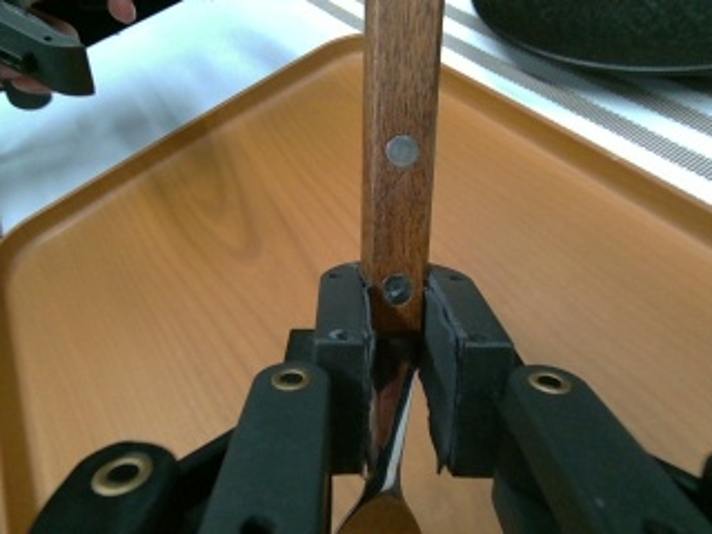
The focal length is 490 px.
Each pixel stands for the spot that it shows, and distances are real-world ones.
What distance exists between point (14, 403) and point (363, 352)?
0.205m

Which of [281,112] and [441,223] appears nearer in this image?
[441,223]

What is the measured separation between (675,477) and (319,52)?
299mm

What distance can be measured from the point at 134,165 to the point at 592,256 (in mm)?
247

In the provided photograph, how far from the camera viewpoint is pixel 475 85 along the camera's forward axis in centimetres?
25.0

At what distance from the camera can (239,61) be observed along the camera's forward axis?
347mm

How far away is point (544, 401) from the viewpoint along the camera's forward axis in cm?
6.4

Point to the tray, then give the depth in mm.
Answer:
(152, 290), 229 mm

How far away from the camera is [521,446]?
6.2 cm

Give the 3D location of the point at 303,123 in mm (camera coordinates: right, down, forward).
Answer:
(-30, -83, 279)

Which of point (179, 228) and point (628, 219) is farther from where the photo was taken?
point (179, 228)

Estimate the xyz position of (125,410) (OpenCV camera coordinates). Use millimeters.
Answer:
(-94, 59, 194)

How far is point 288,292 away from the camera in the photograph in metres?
0.210

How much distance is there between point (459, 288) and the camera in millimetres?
90

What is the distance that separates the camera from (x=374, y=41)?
77 millimetres

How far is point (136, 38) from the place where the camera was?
416mm

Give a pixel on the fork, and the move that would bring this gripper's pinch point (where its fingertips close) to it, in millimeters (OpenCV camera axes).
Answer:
(401, 145), offset (1, -26, -34)

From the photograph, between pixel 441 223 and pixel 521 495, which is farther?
pixel 441 223

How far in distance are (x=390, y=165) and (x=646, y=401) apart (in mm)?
127
